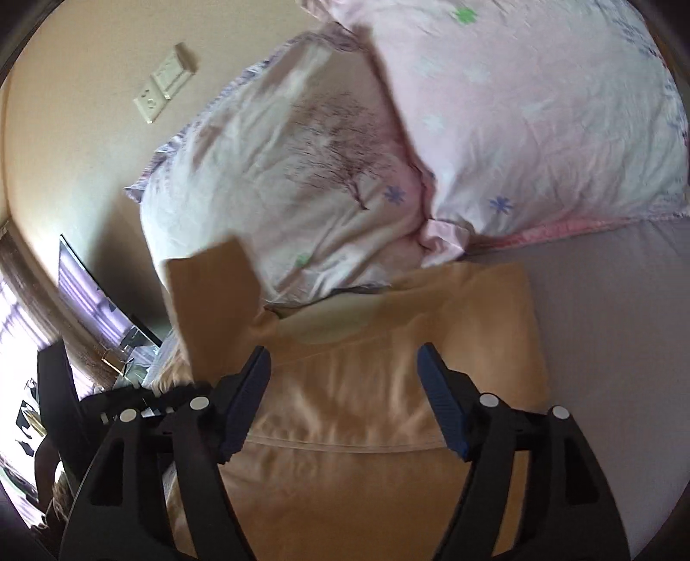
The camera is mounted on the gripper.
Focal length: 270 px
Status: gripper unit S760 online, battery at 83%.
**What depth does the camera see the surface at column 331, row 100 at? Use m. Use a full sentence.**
The depth of the surface at column 331, row 100 is 0.227 m.

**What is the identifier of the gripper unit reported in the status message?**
The reported gripper unit identifier is S760.

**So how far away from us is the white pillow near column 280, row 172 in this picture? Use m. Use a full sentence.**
The white pillow near column 280, row 172 sits 0.263 m from the camera.

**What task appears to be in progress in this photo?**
A brown garment or piece of cloth appears to be being handled or folded on a bed.

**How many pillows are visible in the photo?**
Two pillows.

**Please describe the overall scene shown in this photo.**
A brown piece of fabric lies on a grey surface that appears to be a bed, with pale patterned pillows behind it. Dark gripper parts are visible in the foreground, and a beige wall with switch or outlet plates is in the background. Bright light enters from a curtained window on the left.

